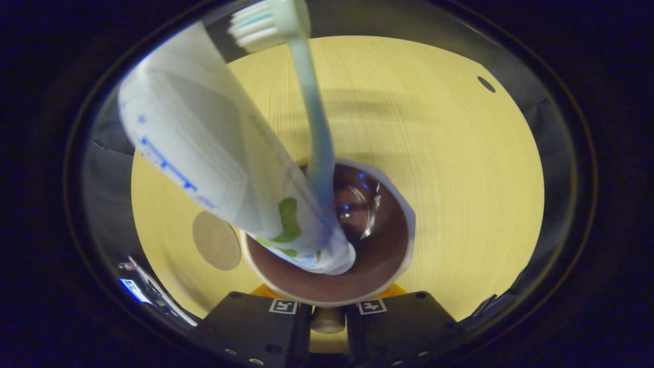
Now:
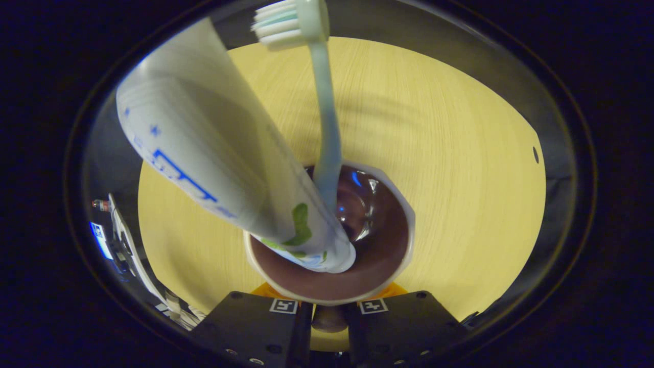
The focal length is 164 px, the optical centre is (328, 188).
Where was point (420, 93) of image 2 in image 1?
[265, 91]
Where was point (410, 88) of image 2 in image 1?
[254, 93]
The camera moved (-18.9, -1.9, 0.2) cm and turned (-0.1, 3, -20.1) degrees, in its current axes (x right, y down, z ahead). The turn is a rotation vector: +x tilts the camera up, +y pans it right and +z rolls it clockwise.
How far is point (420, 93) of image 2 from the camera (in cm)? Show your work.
Same point in image 1: (265, 91)
Lens distortion: too large to triangulate
Depth by eye ≈ 18.9 cm
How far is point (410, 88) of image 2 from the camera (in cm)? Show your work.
Same point in image 1: (254, 93)
Lens distortion: too large to triangulate
Depth by eye ≈ 18.9 cm
